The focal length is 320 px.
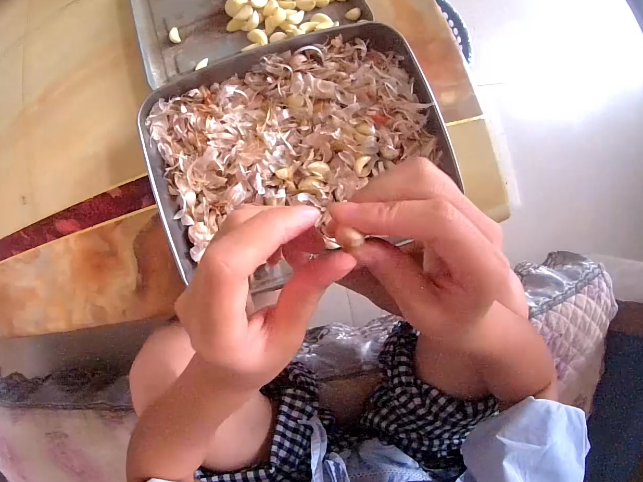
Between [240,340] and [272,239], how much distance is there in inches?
1.58

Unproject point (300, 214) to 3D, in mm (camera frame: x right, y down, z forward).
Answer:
(-7, -9, 111)

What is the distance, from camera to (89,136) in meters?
0.27

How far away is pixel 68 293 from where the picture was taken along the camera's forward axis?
0.29 meters

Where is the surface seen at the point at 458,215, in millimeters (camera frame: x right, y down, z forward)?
(53, -9, 115)

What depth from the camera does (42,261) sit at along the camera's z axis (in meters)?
0.28

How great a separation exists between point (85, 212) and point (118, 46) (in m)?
0.20

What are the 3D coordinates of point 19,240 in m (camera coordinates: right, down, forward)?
(-0.372, 0.004, 0.267)

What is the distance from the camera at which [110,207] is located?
0.906 ft

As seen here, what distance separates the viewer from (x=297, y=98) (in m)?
0.26

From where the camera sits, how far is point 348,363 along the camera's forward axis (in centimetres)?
50.6

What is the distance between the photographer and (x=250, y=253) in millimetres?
99

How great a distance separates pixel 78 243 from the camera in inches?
10.90

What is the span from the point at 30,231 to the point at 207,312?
352 millimetres

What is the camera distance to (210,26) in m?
0.27
